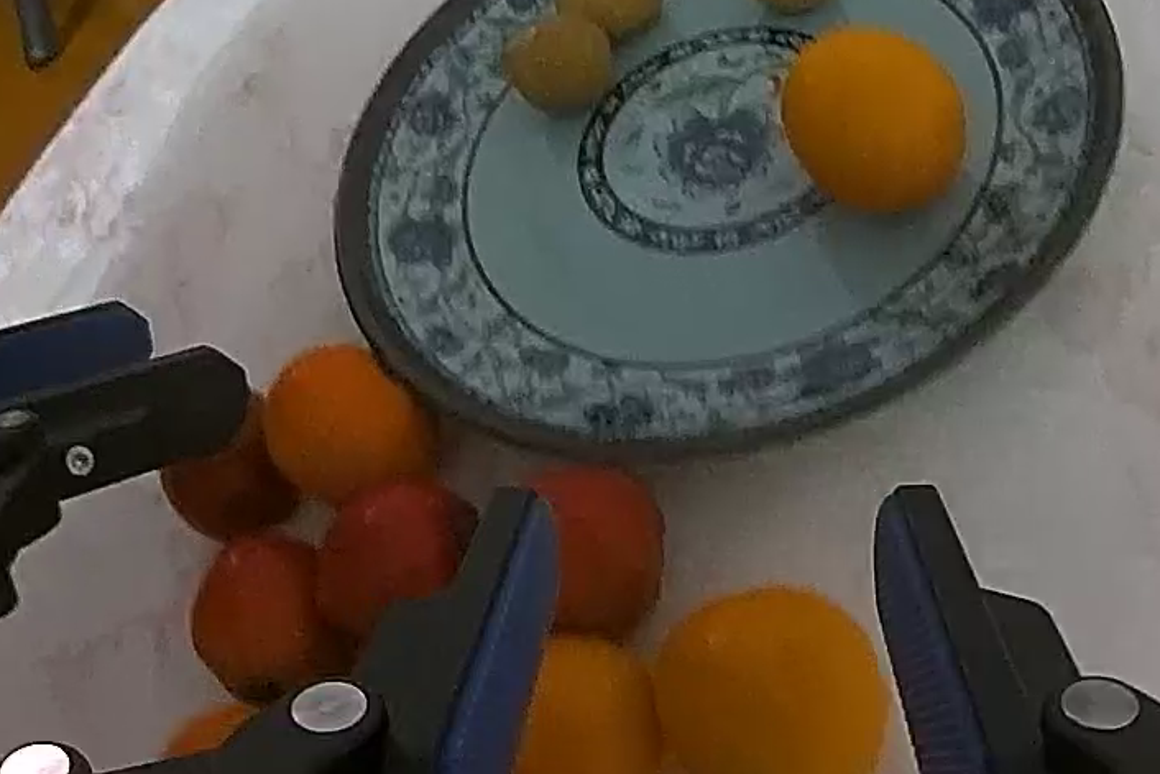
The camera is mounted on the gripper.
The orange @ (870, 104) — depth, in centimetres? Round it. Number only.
18

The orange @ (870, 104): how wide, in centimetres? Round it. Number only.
3

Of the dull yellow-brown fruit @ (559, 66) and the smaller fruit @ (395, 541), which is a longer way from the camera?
dull yellow-brown fruit

